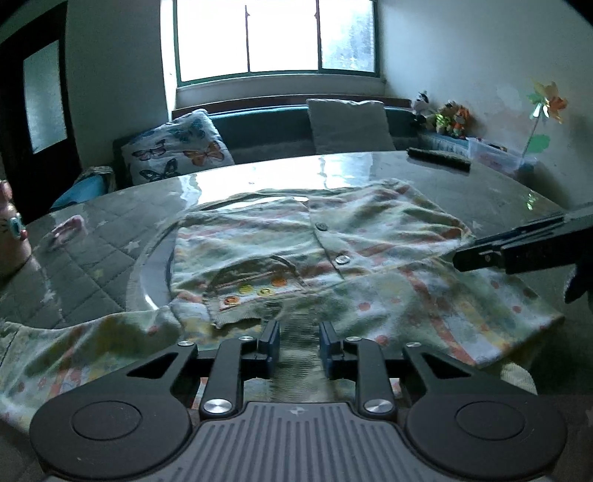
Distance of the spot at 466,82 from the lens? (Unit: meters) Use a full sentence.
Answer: The estimated depth of the spot at 466,82 from the camera is 1.451 m.
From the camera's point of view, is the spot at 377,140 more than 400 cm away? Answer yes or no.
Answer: No.
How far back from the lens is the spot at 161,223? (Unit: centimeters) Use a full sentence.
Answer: Looking through the camera, the spot at 161,223 is about 34.7 cm away.
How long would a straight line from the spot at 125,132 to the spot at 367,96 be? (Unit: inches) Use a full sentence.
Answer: The vector from the spot at 125,132 to the spot at 367,96 has a length of 85.6 in.
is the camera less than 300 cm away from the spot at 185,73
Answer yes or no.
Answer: Yes.
